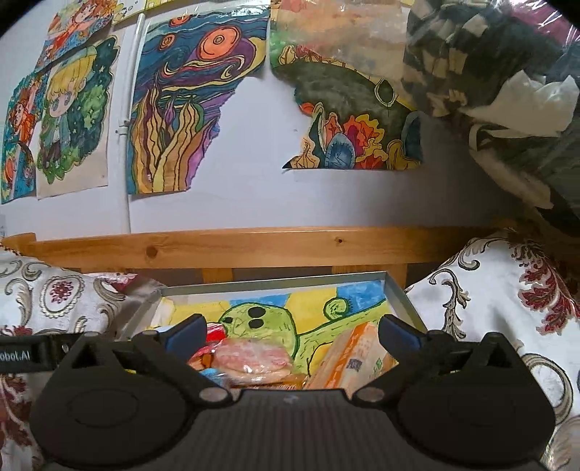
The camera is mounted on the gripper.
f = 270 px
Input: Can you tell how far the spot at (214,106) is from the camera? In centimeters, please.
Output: 39.4 cm.
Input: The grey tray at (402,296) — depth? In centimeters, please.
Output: 31.3 cm.
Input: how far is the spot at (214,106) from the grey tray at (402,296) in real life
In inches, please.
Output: 16.3 in.
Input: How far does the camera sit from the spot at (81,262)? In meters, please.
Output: 0.377 m.
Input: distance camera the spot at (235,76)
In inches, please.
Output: 15.1 in.
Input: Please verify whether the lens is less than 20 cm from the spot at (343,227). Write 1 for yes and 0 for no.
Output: 0
